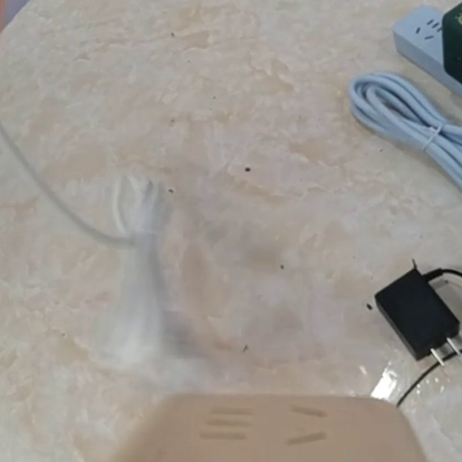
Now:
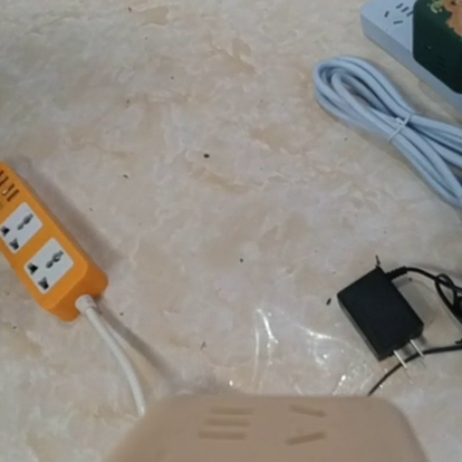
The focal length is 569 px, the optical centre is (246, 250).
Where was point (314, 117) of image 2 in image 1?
[350, 131]
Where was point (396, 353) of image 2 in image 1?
[434, 352]
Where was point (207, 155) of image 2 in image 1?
[248, 169]
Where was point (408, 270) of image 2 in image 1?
[444, 272]
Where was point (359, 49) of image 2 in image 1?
[393, 65]
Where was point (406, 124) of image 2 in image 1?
[439, 133]
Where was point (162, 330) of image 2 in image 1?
[206, 335]
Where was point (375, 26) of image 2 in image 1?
[407, 42]
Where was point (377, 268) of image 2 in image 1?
[414, 270]
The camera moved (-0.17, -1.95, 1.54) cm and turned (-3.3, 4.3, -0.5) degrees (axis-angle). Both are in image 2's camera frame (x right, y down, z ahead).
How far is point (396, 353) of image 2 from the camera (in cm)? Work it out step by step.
Match in image 1: (434, 352)
Lens distortion: too large to triangulate
Depth by eye ≈ 36.1 cm
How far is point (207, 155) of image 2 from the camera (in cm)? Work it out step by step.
Match in image 1: (248, 169)
Lens distortion: small
With the camera's turn undone = (248, 169) rotated by (3.3, -4.3, 0.5) degrees = (206, 135)
Disparity in y = 135 - 155 = -20 px
Pixels from centre = 135 - 250 = -115 px
Depth = (focal length * move down - pixels from centre * move ahead) / disparity = (569 * (-1.95) - (-115) * 1.54) / (-20) = (-1109.55 - (-177.1)) / (-20) = -932.45 / (-20) = 46.6 cm
